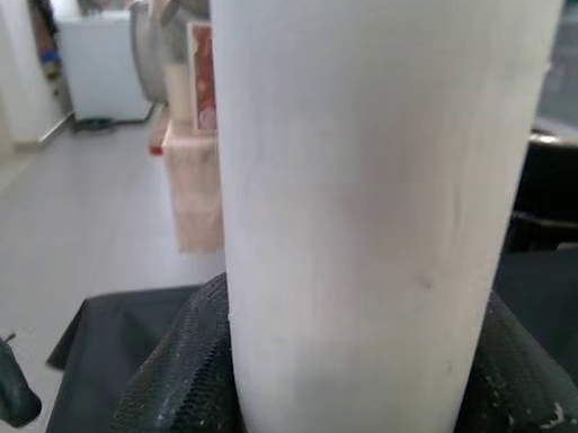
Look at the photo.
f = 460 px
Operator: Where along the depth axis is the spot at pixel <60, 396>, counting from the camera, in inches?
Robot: About 12.2 inches.
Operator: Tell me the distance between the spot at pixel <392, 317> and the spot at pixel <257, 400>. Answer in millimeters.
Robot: ~22 millimeters
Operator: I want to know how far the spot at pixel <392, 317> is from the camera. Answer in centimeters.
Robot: 5.2 centimeters or so.
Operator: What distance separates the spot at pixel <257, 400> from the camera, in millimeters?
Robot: It's roughly 60 millimeters from the lens.
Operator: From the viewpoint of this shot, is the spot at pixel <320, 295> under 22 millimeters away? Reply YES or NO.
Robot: NO.
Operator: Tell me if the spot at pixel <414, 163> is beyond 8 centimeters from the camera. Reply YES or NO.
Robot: NO.
